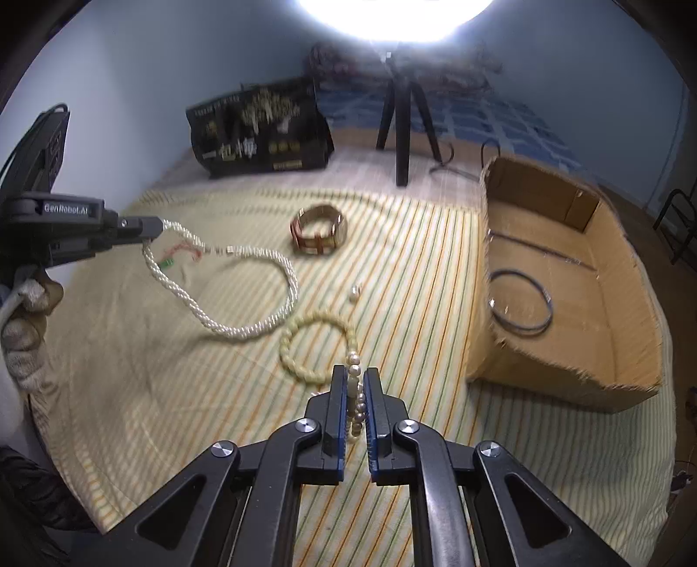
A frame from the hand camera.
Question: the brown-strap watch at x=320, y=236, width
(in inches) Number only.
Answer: 2.2

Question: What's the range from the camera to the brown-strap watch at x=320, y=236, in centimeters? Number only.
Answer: 24.9

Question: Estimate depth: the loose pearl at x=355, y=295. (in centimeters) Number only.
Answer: 22.4

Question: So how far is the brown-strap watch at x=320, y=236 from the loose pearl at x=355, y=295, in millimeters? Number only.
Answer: 70

